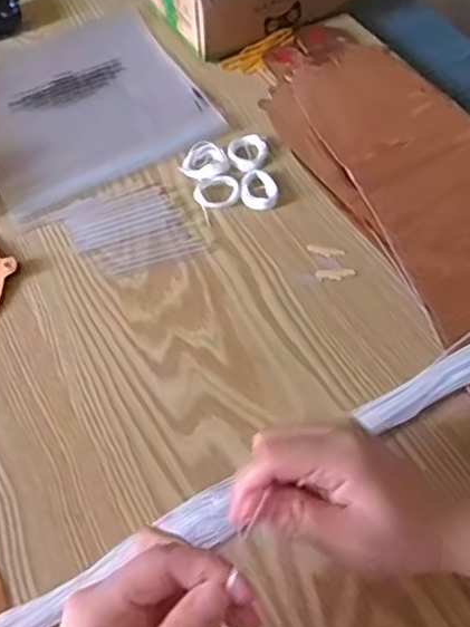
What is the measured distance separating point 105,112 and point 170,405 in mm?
360

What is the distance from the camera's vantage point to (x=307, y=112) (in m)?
0.552

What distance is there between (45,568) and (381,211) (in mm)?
339

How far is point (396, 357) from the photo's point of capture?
1.489ft

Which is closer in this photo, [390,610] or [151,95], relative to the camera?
[390,610]

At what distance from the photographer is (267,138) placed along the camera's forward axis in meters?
0.544

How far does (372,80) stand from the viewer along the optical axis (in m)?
0.565

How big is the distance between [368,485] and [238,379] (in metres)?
0.142

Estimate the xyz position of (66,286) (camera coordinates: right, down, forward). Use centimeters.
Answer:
(-12.6, -2.1, 47.0)

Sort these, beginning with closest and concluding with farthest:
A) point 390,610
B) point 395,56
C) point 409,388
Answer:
1. point 390,610
2. point 409,388
3. point 395,56

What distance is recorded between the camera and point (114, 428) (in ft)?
1.384

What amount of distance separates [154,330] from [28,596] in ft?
0.574

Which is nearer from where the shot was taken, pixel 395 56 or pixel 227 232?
pixel 227 232

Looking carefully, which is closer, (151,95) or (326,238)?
(326,238)

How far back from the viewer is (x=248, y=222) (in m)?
0.504

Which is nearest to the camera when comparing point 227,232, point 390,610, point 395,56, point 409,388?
point 390,610

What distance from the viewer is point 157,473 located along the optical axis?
1.349ft

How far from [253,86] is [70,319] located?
0.913ft

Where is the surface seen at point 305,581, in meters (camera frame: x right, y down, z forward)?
(0.036, 0.143, 0.387)

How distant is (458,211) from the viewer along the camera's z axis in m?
0.512

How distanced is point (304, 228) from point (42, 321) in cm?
21.0

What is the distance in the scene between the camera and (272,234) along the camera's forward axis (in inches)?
19.70

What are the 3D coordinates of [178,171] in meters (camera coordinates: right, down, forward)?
(-0.048, -0.120, 0.526)
